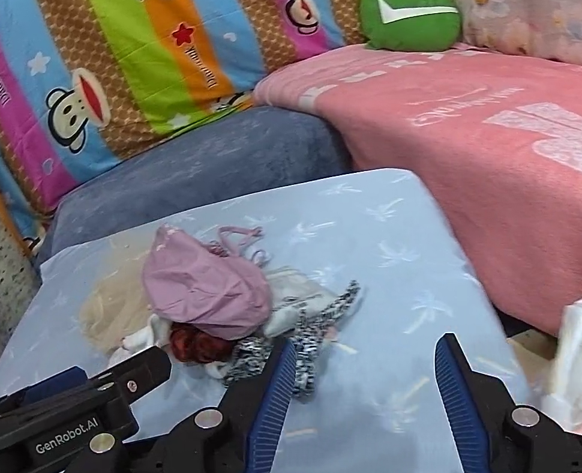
Depth to the striped monkey-print cover located at <123, 5>, please. Use cm. No need to be exact. Tell me briefly.
Answer:
78 centimeters from the camera.
distance the spot at <81, 173> and the green cushion located at <411, 14>
Use cm. No need to be exact. Answer in a sentence.
Answer:
It's about 114 centimeters.
Order the green cushion located at <411, 14> and the spot at <377, 433> by distance to the camera: which is closest? Tell me briefly.
Answer:
Should be the spot at <377, 433>.
Okay, the spot at <342, 388> versus the spot at <176, 238>: which one's closer to the camera? Answer in a sentence.
Answer:
The spot at <342, 388> is nearer.
Estimate depth: the spot at <198, 122>. Use cm. No need to be exact. Tell me briefly.
Answer:
108 centimeters, roughly.
Say the depth of the spot at <81, 173>. Use cm. No need to be exact. Answer in a sentence.
Answer:
It's 94 centimeters away.
In three-dimensional space, how far apart are the spot at <213, 263> and the striped monkey-print cover located at <123, 5> in cm? No need to be exact. Tell me briefly.
Answer:
Around 91 centimeters, point to point.
